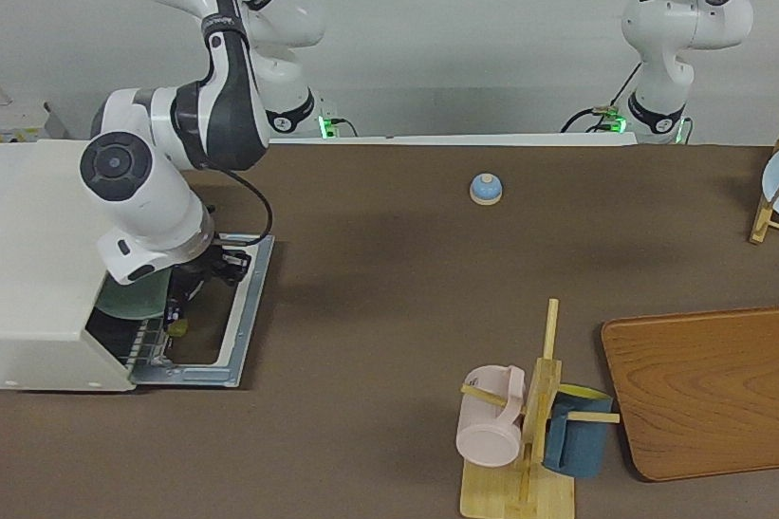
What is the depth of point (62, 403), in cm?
89.8
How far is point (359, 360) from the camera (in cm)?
95.1
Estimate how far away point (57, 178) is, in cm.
89.5
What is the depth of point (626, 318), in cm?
99.4
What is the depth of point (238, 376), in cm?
89.9
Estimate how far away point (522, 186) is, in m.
1.178
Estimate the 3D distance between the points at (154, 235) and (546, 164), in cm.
78.6
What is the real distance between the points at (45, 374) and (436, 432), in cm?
56.1
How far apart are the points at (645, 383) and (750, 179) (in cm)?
53.4
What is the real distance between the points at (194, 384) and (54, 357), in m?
0.191
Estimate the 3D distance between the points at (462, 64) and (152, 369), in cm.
129.5
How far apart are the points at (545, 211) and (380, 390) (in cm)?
47.1
